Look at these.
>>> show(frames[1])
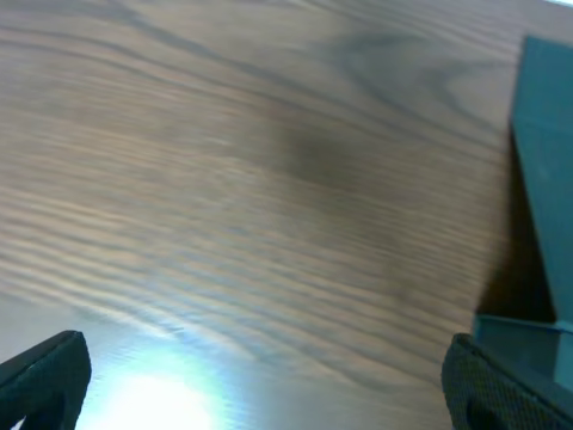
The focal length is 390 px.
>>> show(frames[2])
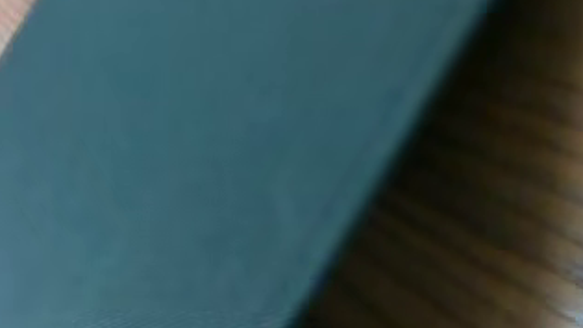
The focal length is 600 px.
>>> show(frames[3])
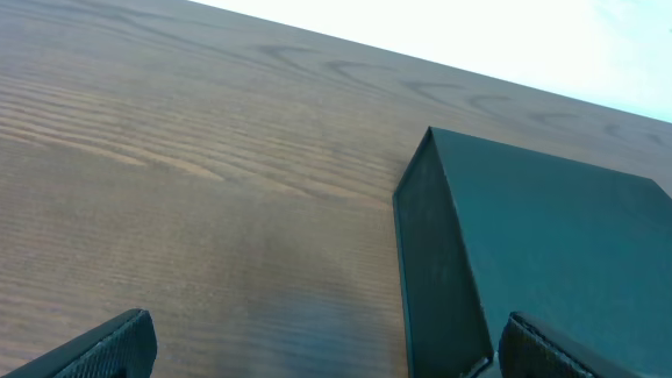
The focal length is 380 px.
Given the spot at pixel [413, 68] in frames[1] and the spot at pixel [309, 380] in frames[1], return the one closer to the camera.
The spot at pixel [309, 380] in frames[1], it seems.
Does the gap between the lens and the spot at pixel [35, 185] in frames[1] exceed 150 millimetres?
Yes
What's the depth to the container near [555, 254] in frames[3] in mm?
The camera is 217 millimetres from the container near [555, 254] in frames[3].
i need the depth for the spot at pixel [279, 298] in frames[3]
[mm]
The depth is 247 millimetres.
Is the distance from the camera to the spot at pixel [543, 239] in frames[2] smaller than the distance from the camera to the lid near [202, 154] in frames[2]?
Yes
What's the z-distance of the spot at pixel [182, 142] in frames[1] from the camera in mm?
Roughly 304 millimetres from the viewpoint.
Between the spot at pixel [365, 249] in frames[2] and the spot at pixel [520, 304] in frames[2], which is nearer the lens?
The spot at pixel [520, 304] in frames[2] is the nearer one.
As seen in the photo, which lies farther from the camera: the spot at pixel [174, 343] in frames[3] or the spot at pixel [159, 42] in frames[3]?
Farther: the spot at pixel [159, 42] in frames[3]
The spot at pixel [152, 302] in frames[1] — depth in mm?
Estimated at 284 millimetres.
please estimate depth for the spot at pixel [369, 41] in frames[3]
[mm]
Estimated at 596 millimetres.
